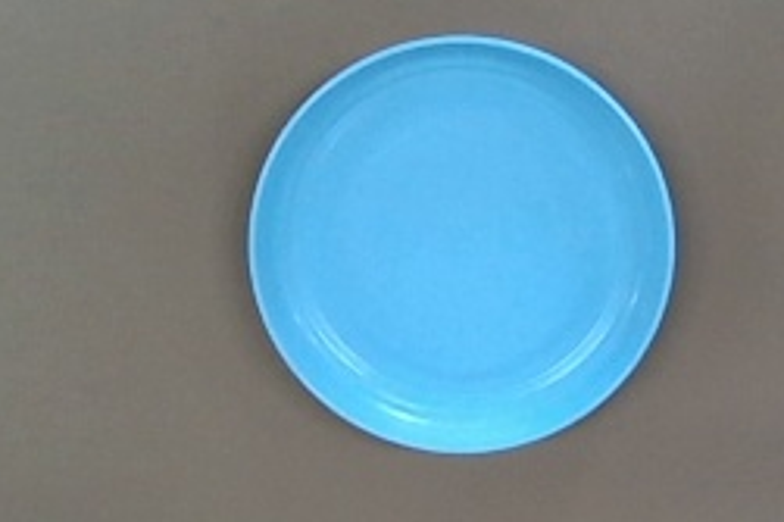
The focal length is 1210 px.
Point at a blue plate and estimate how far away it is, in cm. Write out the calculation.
Pixel: (463, 217)
Edge pixels: (251, 243), (673, 243)
Size in the image = 673 - 251 = 422 px
Physical size ≈ 20.1 cm
Distance = focal length · physical size / size in the image = 1210 · 20.1 / 422 = 57.6 cm
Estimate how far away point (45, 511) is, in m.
0.622
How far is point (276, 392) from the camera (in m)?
0.609
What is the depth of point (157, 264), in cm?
58.9
